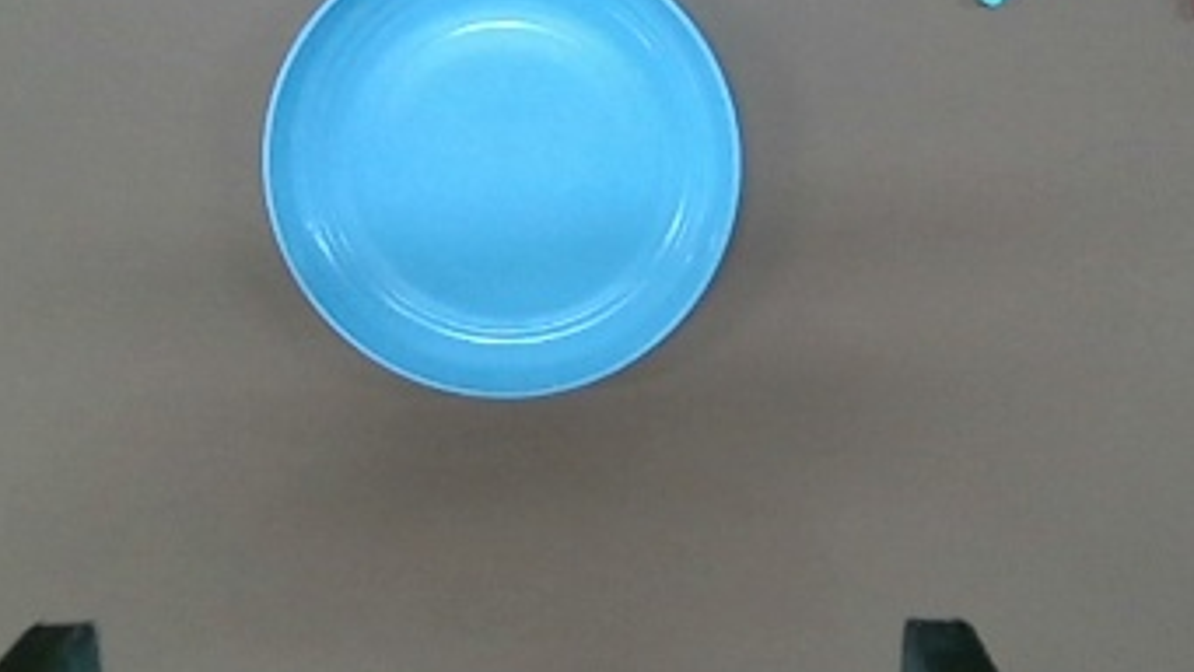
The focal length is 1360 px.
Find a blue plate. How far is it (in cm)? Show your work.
Position in the image: (498, 138)
Endpoints: (264, 164), (740, 164)
Apparent size = 740 - 264 = 476 px
True size ≈ 19.8 cm
Depth = focal length × true size / apparent size = 1360 × 19.8 / 476 = 56.6 cm
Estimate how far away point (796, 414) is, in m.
0.60
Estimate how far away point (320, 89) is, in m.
0.57
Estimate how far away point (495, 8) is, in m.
0.57
